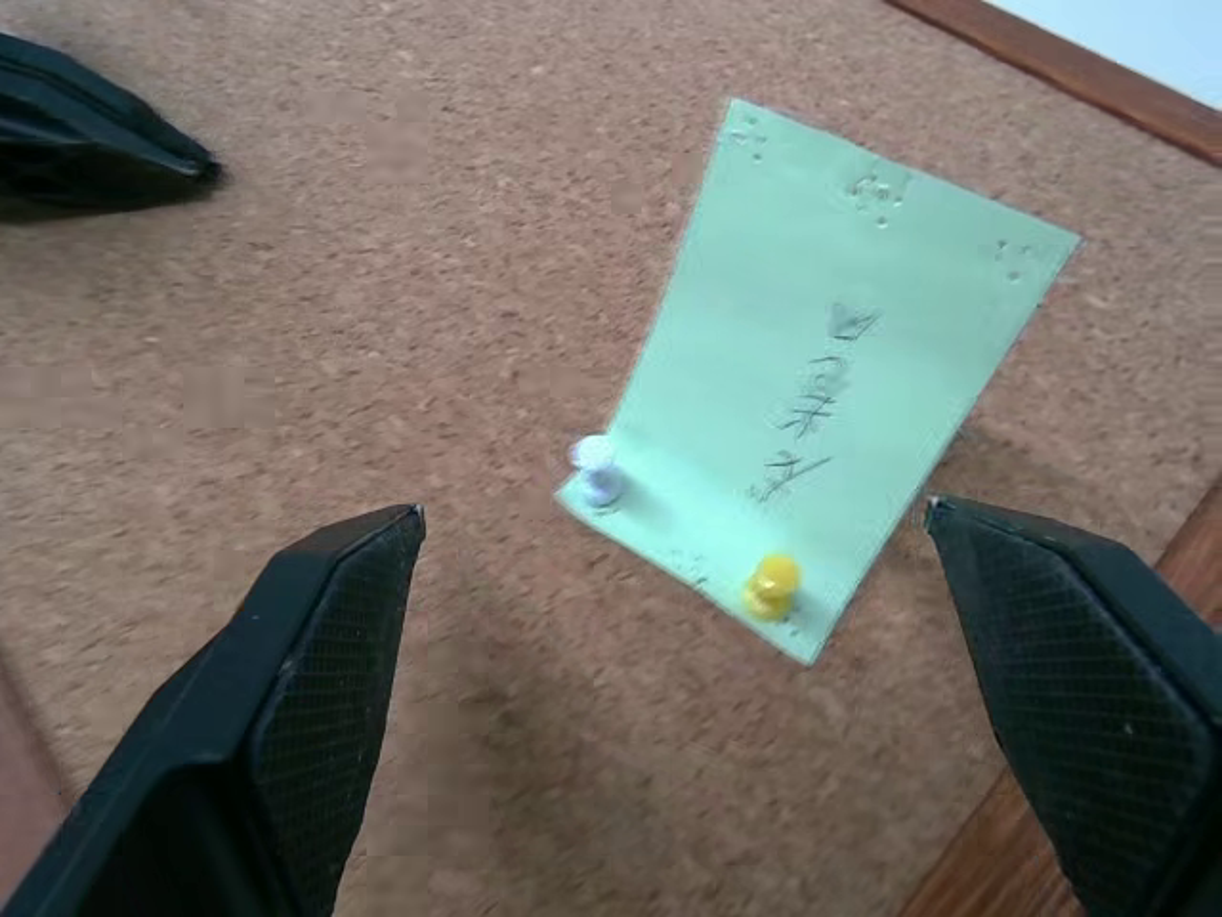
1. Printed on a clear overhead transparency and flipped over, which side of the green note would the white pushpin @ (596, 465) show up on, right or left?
Right.
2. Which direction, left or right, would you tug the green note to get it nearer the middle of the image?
Left.
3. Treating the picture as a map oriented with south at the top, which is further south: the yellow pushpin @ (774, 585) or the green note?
The green note.
